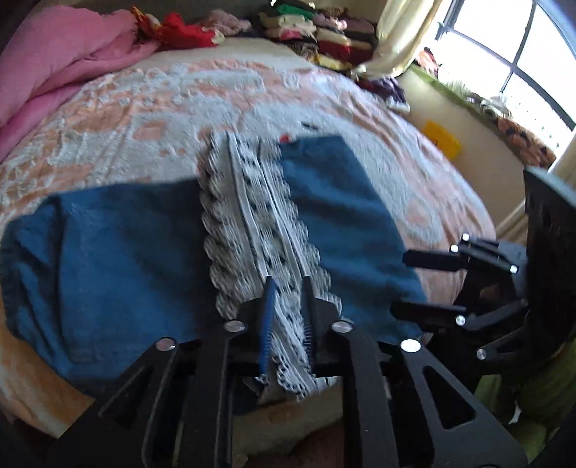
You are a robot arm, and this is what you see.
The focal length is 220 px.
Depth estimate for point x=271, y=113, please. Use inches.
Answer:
Depth: 12.7 inches.
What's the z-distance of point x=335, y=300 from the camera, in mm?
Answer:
It's about 157 millimeters away.
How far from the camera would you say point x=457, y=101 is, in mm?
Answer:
1084 millimeters, roughly.
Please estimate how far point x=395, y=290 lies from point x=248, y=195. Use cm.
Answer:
Estimated: 14.7 centimeters.
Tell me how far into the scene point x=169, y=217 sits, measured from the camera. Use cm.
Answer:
It's about 14.9 centimeters away.
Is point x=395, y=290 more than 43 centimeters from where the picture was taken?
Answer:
No
